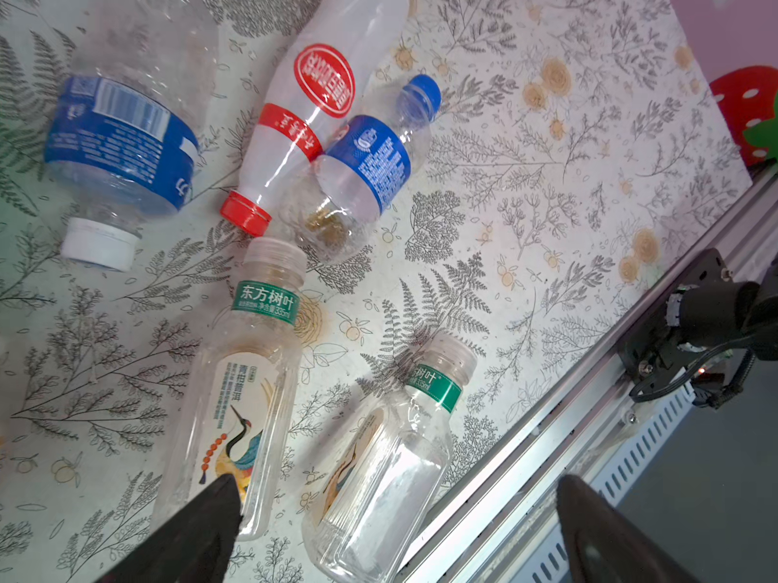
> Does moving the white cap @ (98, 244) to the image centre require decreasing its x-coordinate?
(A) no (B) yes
A
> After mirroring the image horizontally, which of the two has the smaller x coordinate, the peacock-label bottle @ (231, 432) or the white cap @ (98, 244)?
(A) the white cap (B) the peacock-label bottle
B
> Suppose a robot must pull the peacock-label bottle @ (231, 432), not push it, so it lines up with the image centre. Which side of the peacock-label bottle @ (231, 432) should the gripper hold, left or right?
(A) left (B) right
B
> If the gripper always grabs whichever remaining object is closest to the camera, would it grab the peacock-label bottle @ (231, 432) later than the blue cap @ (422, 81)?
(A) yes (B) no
B
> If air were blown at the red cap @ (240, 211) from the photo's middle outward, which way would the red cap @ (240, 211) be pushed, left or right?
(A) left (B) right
A
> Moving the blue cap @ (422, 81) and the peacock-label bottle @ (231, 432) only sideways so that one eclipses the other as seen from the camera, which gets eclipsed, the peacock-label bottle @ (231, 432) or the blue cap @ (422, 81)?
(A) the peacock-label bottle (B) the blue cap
B
